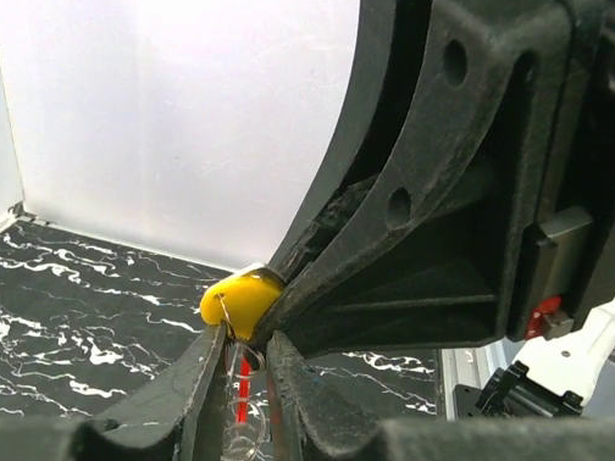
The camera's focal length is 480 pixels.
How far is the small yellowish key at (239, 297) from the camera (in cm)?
14.8
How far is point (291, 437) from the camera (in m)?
0.066
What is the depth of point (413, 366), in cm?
63.9
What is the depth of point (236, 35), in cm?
60.4
